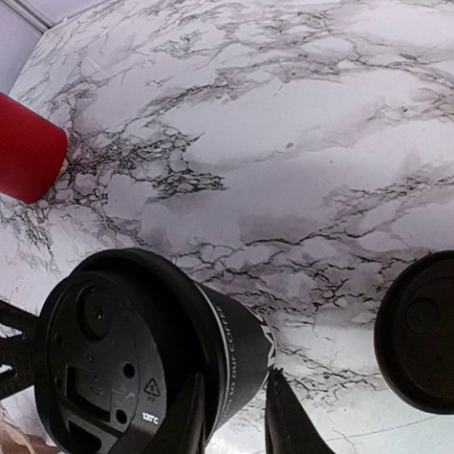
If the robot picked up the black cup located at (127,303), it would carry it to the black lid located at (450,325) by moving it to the right in the frame.
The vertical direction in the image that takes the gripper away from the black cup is down.
